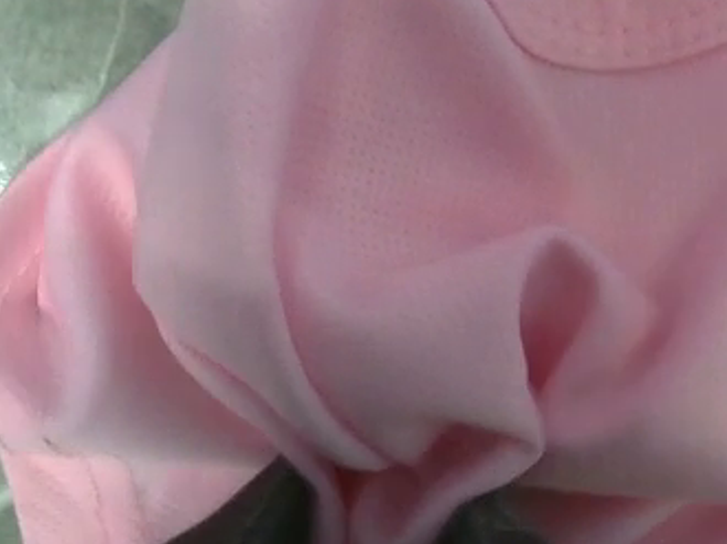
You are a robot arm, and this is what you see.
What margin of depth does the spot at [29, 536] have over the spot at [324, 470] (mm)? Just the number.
21
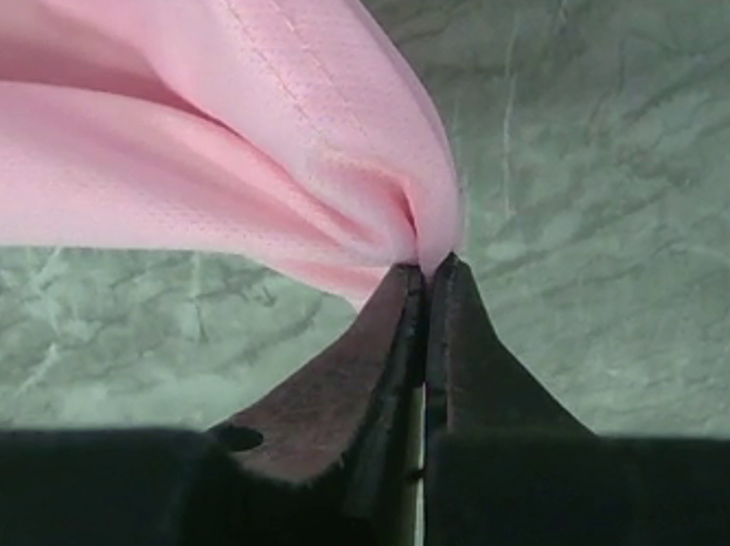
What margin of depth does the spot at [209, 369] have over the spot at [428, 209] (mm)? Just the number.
82
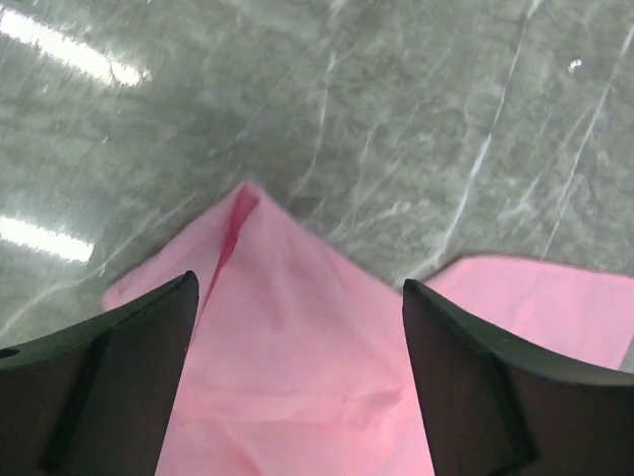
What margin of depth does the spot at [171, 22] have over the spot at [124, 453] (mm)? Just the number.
99
